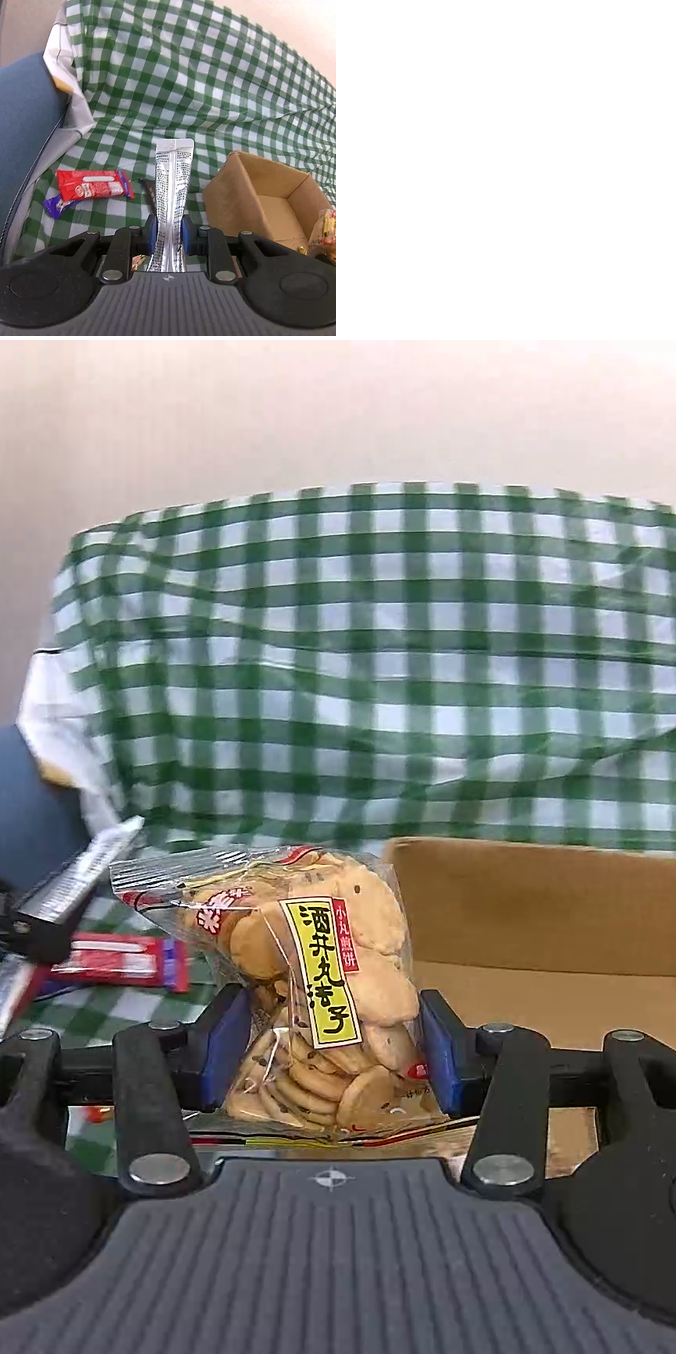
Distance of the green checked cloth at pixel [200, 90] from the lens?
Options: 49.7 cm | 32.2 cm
49.7 cm
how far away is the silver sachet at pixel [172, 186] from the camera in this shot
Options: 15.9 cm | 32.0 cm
15.9 cm
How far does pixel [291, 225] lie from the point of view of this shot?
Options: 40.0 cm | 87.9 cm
40.0 cm
